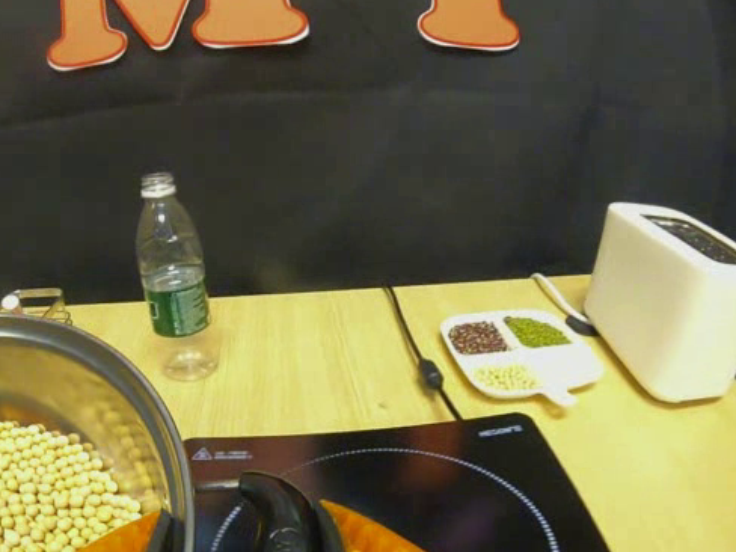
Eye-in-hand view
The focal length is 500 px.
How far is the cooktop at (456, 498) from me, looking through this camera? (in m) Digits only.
0.271
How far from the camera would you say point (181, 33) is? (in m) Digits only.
0.551
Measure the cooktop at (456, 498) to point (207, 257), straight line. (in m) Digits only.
0.551
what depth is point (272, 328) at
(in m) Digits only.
0.575
